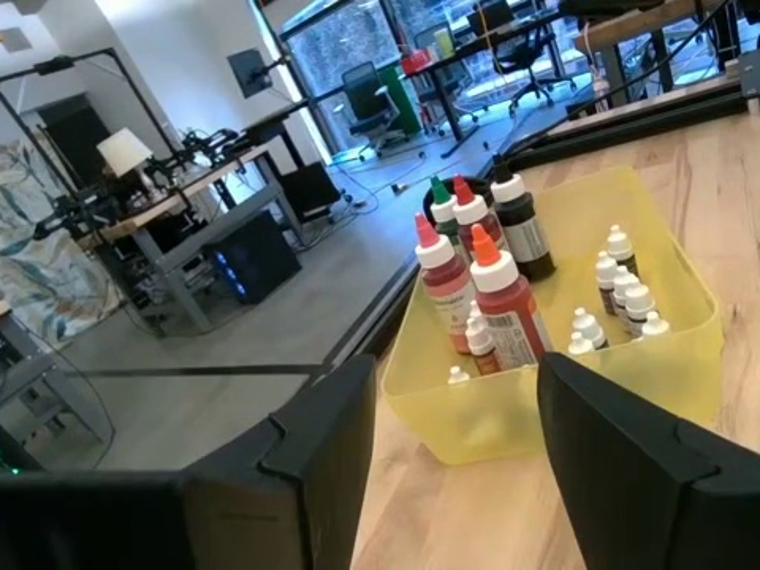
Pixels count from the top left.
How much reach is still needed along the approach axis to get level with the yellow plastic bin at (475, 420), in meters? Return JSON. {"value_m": 0.152}
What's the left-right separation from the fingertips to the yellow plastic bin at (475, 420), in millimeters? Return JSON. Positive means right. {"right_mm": 25}
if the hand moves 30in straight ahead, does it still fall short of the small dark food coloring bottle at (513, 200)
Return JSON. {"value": false}
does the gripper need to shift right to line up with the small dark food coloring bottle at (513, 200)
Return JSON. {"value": true}
